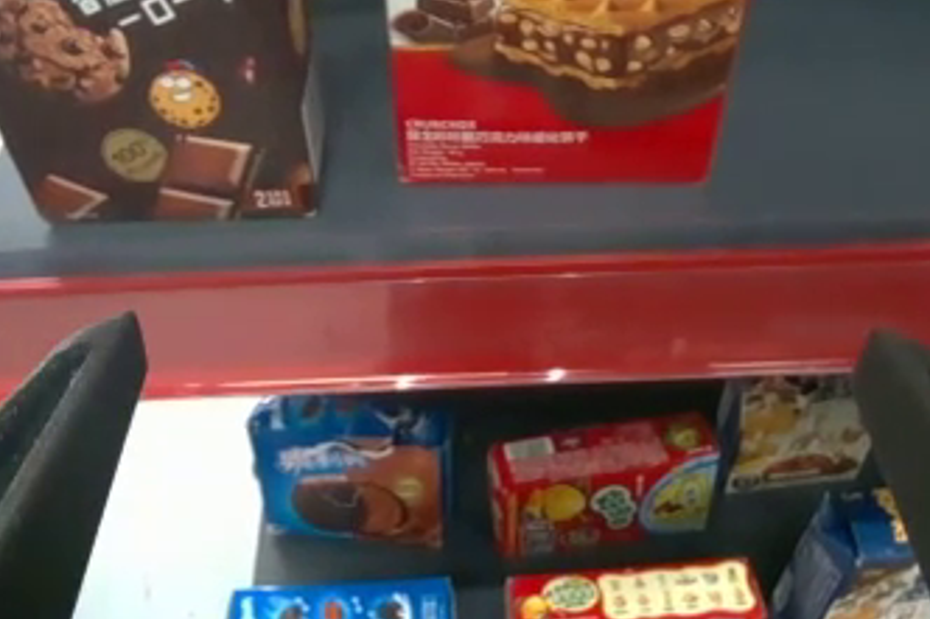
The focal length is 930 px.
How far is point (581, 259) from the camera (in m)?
0.256
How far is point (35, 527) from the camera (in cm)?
9.4
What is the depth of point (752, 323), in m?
0.267
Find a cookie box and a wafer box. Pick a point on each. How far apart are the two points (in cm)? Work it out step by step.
Cookie box: pixel (119, 32), depth ≈ 21.8 cm
Wafer box: pixel (567, 18), depth ≈ 22.9 cm
Difference across the image ≈ 10.8 cm
Depth difference = 22.9 - 21.8 = 1.1 cm
Distance = √(difference across the image² + depth difference²) = √(10.8² + 1.1²) = 10.9 cm
